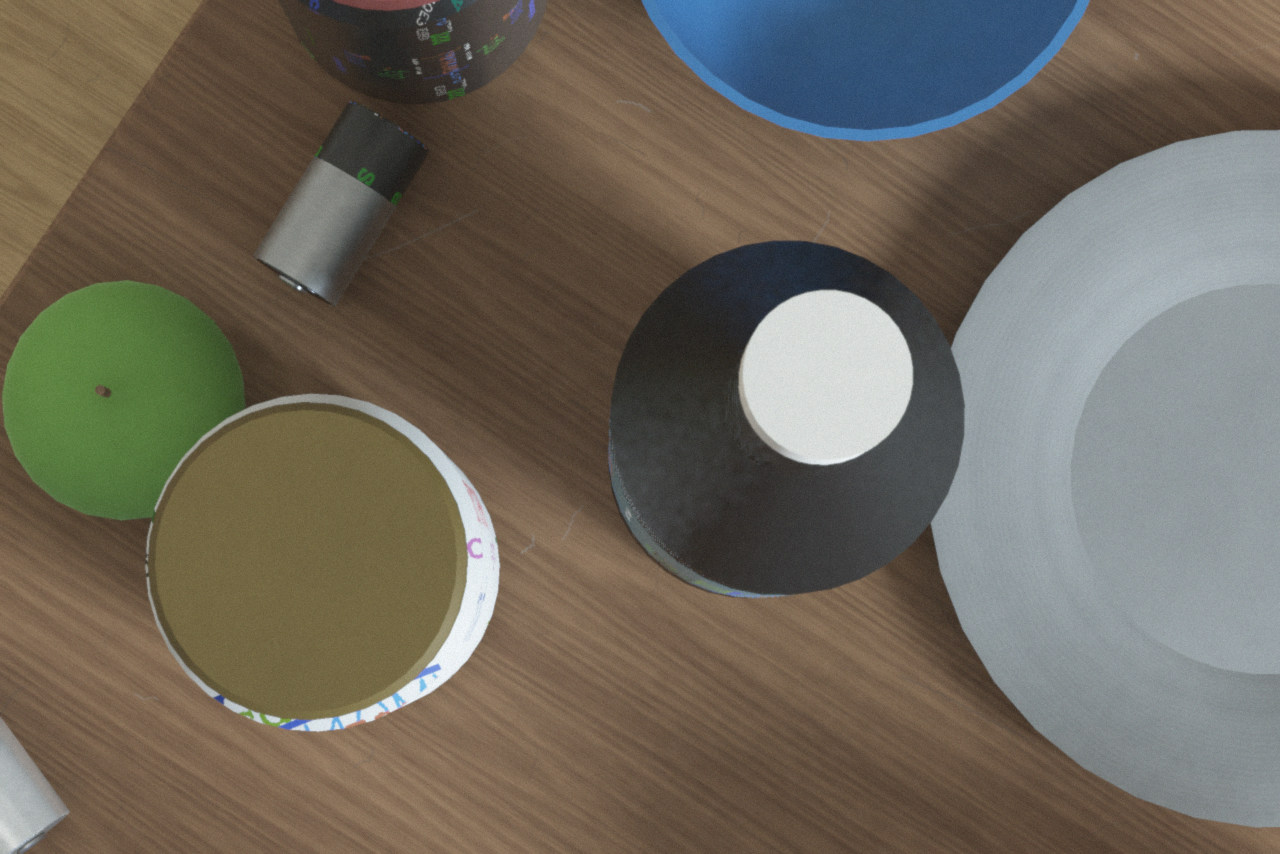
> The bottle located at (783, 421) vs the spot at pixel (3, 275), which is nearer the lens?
The bottle located at (783, 421).
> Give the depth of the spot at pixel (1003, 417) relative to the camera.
827 mm.
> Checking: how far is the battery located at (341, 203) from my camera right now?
814 mm.
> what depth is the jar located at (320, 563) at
693 mm.
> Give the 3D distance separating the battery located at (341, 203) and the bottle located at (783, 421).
303 mm.
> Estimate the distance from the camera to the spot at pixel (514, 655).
833 mm.
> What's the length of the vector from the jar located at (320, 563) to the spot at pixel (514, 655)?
149 mm.
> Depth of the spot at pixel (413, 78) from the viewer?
796 mm.
